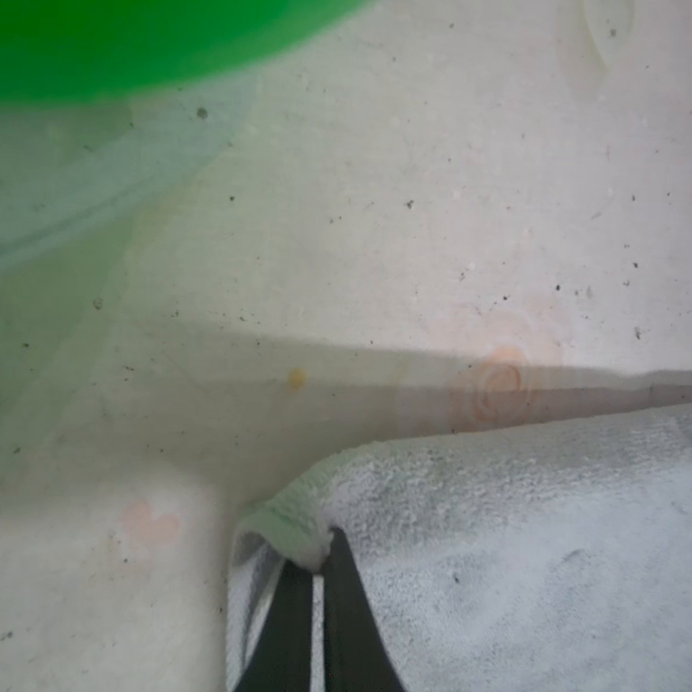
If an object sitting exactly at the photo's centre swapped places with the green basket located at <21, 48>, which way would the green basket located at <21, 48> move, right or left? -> Right
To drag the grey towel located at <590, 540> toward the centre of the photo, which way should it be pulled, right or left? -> Left
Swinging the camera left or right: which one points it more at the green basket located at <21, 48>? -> Left
